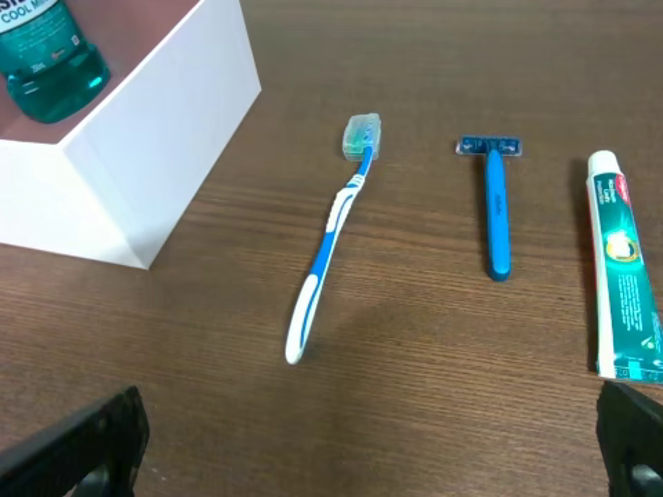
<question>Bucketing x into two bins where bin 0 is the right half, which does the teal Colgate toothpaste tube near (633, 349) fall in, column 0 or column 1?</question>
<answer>column 0</answer>
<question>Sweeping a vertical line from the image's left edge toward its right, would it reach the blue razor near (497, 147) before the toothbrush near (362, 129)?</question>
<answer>no</answer>
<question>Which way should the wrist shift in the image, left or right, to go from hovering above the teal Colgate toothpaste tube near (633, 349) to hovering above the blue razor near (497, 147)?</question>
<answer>left</answer>
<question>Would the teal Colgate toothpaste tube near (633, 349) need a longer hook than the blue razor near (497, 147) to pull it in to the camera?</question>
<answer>no</answer>
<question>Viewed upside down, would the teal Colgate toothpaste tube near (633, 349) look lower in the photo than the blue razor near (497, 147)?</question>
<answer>no</answer>
